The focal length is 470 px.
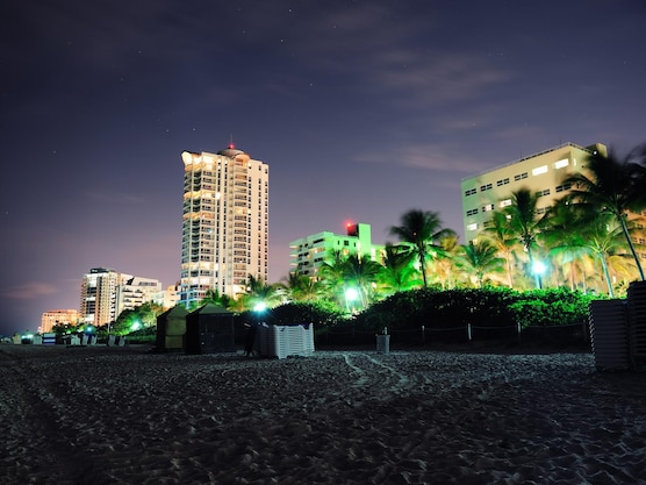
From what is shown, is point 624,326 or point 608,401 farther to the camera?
point 624,326

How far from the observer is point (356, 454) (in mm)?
4213

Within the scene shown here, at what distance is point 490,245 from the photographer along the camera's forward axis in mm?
45443

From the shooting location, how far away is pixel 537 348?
60.9ft

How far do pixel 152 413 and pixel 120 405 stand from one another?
114 cm

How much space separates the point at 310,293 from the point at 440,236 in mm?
26225

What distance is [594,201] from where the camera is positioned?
97.2 ft

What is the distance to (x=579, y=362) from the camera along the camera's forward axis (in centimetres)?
1240

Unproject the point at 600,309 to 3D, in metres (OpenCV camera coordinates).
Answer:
(5.67, 1.38, 9.77)

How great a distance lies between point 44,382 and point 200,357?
9.11 m

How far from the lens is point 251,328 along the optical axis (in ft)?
63.5

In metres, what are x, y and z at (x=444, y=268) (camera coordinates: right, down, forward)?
(13.24, 2.81, 51.64)

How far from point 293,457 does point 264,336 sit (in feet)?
45.2

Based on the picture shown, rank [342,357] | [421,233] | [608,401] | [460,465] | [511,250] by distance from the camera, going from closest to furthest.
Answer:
[460,465]
[608,401]
[342,357]
[421,233]
[511,250]

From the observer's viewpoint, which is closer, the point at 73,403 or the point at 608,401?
the point at 608,401

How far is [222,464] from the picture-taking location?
4026 mm

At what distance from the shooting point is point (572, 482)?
3392mm

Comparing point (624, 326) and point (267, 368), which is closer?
point (624, 326)

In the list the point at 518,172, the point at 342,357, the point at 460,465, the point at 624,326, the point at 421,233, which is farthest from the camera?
the point at 518,172

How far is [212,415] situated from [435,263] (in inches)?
1867

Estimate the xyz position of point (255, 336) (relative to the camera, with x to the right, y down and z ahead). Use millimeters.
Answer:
(-2722, 3765, 18644)

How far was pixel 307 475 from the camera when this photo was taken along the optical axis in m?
3.70

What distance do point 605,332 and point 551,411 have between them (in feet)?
15.9
